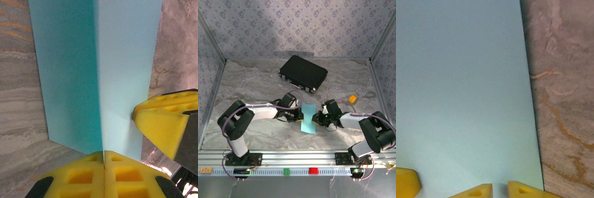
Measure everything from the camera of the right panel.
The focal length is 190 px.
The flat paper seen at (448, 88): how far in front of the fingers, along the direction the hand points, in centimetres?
2 cm.
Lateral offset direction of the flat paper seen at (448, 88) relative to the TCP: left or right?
Left, judging by the image.
